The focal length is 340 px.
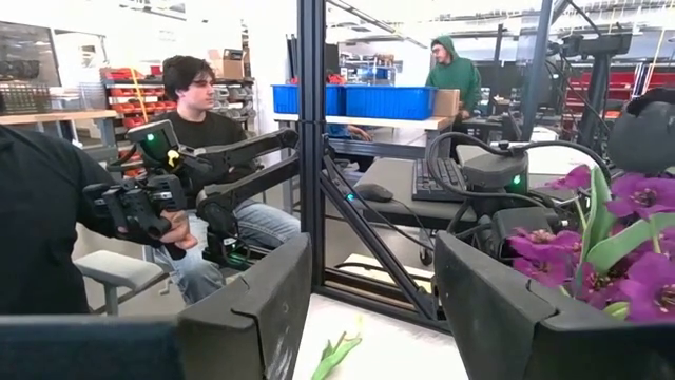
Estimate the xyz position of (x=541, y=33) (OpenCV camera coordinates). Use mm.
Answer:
(423, -334, 712)

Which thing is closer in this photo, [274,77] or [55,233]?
[55,233]

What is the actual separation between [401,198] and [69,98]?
2390 mm

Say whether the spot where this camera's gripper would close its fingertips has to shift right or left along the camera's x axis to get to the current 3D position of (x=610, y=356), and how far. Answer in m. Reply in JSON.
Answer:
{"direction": "right", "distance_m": 0.025}

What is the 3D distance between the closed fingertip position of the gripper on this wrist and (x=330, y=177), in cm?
44.0

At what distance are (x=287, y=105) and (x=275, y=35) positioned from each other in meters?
1.47

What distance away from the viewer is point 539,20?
702 mm

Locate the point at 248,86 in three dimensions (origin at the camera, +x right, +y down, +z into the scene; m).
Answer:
(-0.993, -1.113, 3.595)

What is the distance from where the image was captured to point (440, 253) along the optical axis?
0.319 feet

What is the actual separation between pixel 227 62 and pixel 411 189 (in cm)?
308.4

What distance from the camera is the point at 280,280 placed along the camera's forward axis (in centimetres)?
7.1

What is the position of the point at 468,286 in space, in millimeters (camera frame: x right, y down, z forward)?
(30, 23, 80)

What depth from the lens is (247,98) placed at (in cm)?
360.8

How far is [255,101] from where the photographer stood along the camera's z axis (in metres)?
3.56

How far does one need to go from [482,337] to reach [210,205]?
65.6cm

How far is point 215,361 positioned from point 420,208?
34.52 inches

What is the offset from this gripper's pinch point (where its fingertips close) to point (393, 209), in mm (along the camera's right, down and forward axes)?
(126, 30, 783)

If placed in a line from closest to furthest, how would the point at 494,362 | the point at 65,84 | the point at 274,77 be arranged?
the point at 494,362 < the point at 65,84 < the point at 274,77

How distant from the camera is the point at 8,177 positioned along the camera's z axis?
492 millimetres

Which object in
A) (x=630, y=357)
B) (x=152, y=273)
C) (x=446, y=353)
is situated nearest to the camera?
(x=630, y=357)

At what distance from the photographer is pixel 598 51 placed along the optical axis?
3.335ft

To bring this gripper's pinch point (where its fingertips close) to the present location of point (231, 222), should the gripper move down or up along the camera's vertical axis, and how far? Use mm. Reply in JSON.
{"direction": "down", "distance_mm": 46}

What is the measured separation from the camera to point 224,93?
138.77 inches

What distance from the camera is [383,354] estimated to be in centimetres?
49.1

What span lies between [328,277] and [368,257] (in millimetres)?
161

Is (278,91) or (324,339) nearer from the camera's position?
(324,339)

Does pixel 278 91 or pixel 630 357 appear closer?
pixel 630 357
